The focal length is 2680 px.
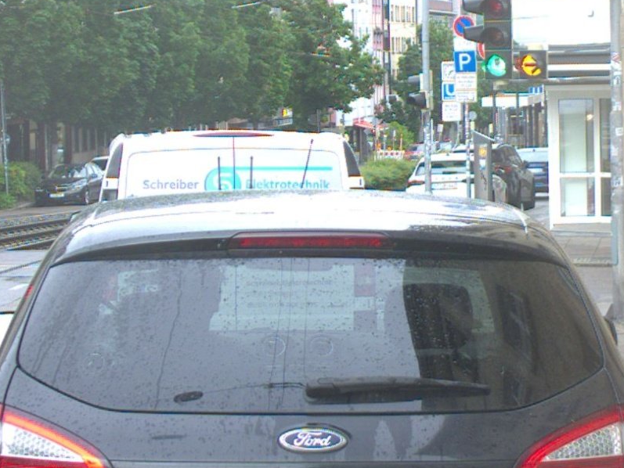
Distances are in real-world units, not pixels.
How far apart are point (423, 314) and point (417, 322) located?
0.10 m

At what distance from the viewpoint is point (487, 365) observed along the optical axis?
5646mm

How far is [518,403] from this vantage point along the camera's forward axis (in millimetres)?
5592

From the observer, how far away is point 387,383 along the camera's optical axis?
557 centimetres

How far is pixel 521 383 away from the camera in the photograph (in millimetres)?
5595

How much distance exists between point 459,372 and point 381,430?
0.66ft

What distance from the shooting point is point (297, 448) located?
5539 millimetres

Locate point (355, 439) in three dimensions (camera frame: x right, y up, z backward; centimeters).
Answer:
(9, -42, -553)

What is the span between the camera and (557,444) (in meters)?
5.60

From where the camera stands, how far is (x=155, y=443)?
552 centimetres

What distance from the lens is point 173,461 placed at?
5546 mm

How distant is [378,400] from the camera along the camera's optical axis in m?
5.58

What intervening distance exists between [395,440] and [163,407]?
0.49 metres

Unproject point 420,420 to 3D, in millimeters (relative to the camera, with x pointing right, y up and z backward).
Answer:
(223, -384, -5544)

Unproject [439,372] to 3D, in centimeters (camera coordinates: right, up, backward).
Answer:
(27, -29, -559)
